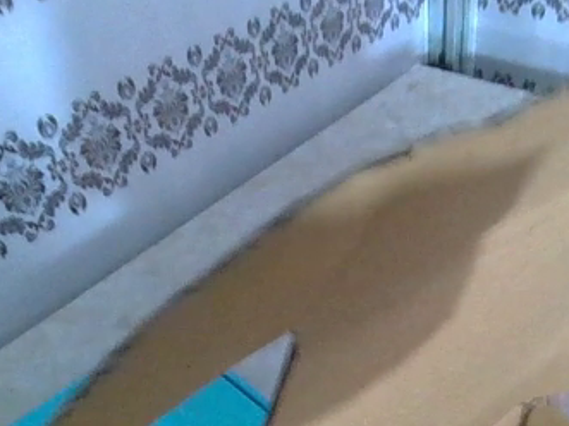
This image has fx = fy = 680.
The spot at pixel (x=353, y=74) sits 626 millimetres from the camera.
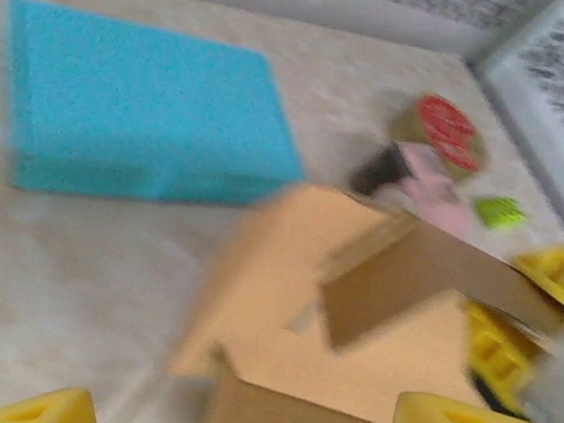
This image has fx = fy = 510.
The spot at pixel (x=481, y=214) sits 550 millimetres from the camera.
